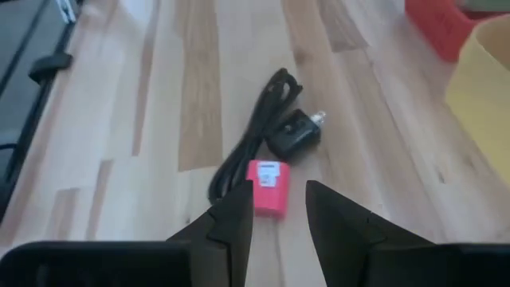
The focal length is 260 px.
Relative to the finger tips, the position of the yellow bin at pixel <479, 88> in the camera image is higher.
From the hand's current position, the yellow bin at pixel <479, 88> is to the right.
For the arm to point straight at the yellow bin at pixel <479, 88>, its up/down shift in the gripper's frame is 2.7 centimetres up.
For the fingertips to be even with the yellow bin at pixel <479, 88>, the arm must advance 10.2 centimetres.
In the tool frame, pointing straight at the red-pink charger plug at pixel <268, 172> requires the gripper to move down.
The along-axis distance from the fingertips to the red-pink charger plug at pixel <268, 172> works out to 8.4 centimetres.
